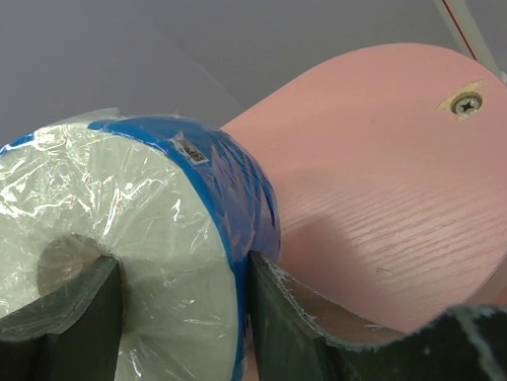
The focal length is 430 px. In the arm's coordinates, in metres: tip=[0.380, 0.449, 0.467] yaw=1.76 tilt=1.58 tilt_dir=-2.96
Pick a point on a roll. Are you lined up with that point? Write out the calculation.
Roll: at (144, 190)
Where the gripper would land if lowered straight down: (187, 255)
Offset right in the image ≈ 0.013 m (measured parallel to the ground, though from here the point appears left of the landing spot)
Offset up in the image ≈ 0.000 m
Image right, in the arm's axes = (cos(yaw), sin(yaw)) = (cos(1.76), sin(1.76)) = (-0.188, 0.982)
Image up, in the arm's axes = (-sin(yaw), cos(yaw)) = (-0.982, -0.188)
Move = offset right × image right + offset up × image up = 0.013 × (-0.188, 0.982) + 0.000 × (-0.982, -0.188) = (-0.002, 0.013) m
Goal = tip + move = (0.380, 0.449) + (-0.002, 0.013) = (0.378, 0.462) m
Length of the move = √((-0.002)² + 0.013²) = 0.013 m
Lined up (within 0.02 m)? 0.013 < 0.02, so yes
